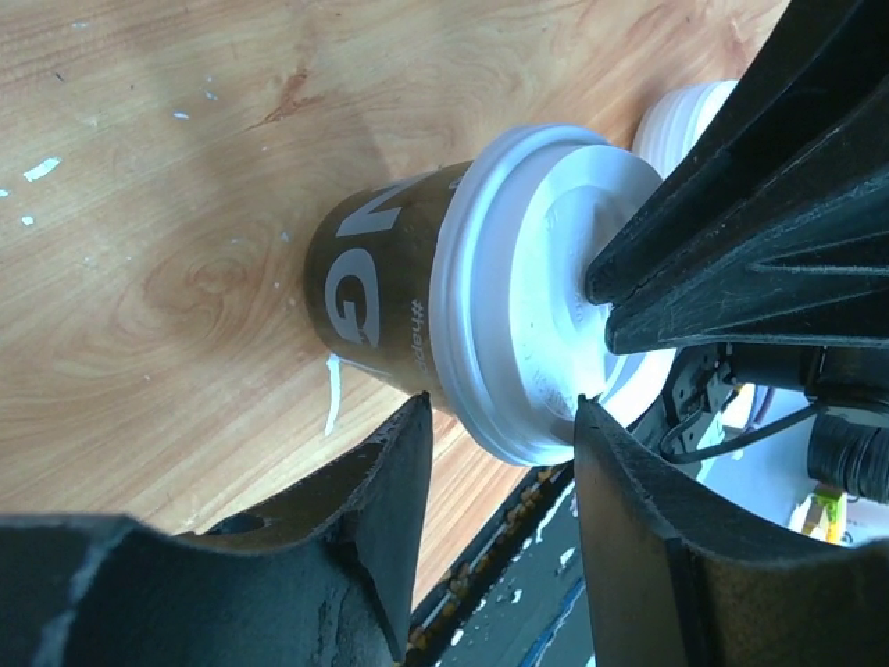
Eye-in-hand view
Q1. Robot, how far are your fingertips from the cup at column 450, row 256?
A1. 4.2 cm, roughly.

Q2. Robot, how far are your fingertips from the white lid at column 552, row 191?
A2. 5.4 cm, roughly.

